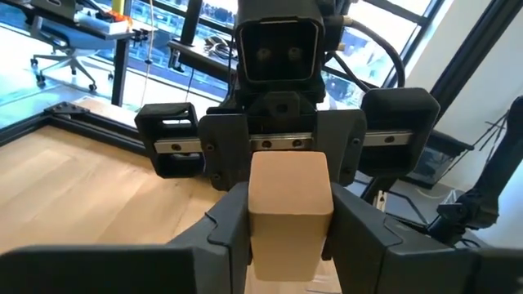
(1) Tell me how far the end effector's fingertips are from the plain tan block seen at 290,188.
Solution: 1.7 cm
